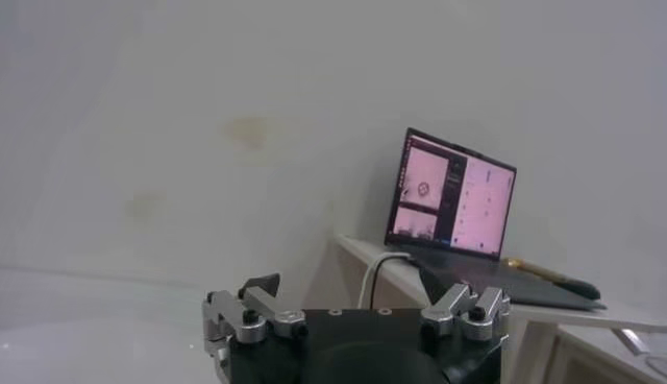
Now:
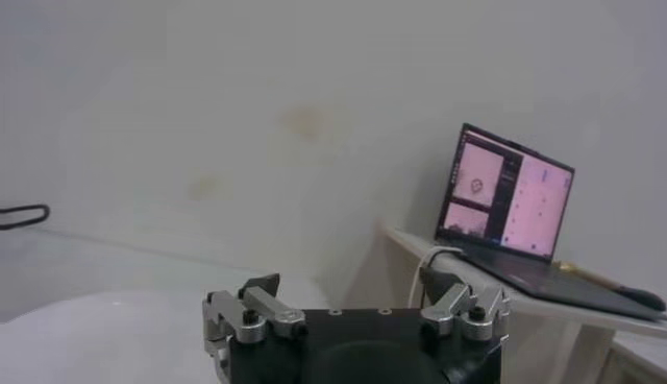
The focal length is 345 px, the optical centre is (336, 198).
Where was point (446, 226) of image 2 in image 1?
[395, 231]
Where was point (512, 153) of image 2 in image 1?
[456, 156]
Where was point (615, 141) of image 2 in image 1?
[551, 141]
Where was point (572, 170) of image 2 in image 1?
[514, 170]
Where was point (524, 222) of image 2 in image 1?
[472, 223]
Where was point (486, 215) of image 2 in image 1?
[434, 217]
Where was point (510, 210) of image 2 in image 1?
[457, 211]
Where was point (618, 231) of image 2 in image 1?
[559, 225]
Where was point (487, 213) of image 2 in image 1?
[435, 215]
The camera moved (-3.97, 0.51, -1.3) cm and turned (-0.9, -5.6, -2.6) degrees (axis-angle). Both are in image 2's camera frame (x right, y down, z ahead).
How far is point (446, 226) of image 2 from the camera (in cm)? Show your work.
Same point in image 1: (395, 231)
Lens distortion: small
Without the rotation = (395, 231) rotated by (0.9, 5.6, 2.6) degrees = (429, 230)
Parallax in x = 429 − 446 = -17 px
Pixels from centre = 429 − 336 = 93 px
Depth = (focal length × move right − pixels from centre × move ahead) / parallax = (345 × (-3.97) − 93 × (-1.3)) / (-17) = (-1369.65 − (-120.9)) / (-17) = -1248.75 / (-17) = 73.5 cm
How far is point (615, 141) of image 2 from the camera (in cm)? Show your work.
Same point in image 1: (551, 141)
Lens distortion: small
Without the rotation = (551, 141) rotated by (0.9, 5.6, 2.6) degrees = (604, 143)
Parallax in x = 604 − 615 = -11 px
Pixels from centre = 604 − 336 = 268 px
Depth = (focal length × move right − pixels from centre × move ahead) / parallax = (345 × (-3.97) − 268 × (-1.3)) / (-11) = (-1369.65 − (-348.4)) / (-11) = -1021.25 / (-11) = 92.8 cm
